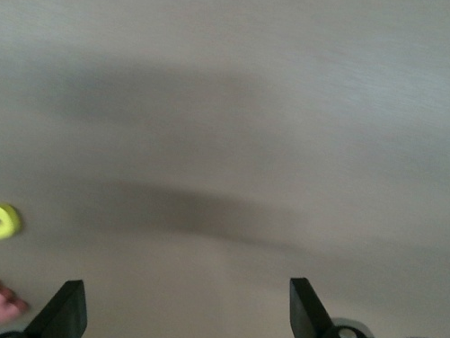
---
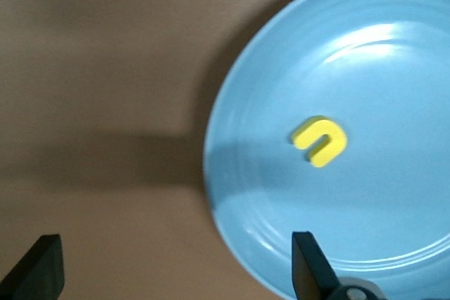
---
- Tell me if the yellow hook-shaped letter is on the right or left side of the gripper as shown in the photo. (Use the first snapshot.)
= left
